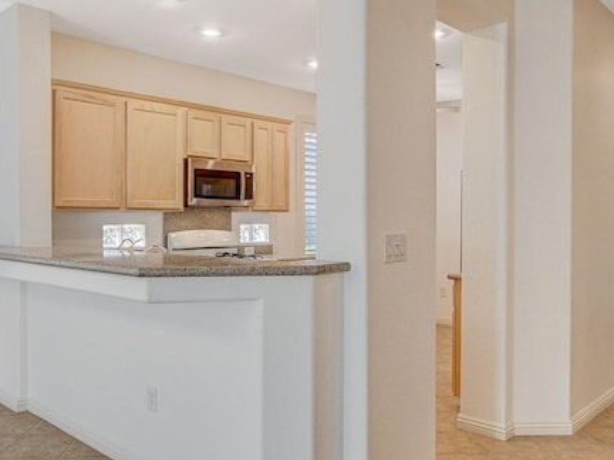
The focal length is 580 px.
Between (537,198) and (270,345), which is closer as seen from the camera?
(270,345)

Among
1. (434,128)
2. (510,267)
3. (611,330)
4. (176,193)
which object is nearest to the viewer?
(434,128)

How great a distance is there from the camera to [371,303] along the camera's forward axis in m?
2.25

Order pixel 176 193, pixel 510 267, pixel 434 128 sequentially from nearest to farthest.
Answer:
pixel 434 128
pixel 510 267
pixel 176 193

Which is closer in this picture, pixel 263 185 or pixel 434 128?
pixel 434 128

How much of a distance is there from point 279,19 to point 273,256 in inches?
99.2

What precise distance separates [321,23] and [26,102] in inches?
88.6

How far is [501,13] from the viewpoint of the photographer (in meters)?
3.05

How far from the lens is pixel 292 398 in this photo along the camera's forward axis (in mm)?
2175

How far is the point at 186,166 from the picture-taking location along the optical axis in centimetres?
494

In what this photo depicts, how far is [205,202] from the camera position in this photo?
198 inches

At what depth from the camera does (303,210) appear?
6314 millimetres

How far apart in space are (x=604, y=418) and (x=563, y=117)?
1.80 m

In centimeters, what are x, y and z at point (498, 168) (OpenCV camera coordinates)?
(102, -33, 312)

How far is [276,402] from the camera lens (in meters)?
2.18

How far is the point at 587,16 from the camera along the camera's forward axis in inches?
133

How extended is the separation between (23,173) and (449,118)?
15.1 ft

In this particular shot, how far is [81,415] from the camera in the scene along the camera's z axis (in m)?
3.17

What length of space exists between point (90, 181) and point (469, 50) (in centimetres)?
279

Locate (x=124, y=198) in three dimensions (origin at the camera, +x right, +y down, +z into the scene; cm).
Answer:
(-142, -25, 453)

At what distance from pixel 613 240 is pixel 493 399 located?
1406 millimetres

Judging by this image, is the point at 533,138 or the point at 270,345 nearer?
the point at 270,345

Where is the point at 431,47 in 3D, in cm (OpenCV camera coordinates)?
(54, -80, 255)
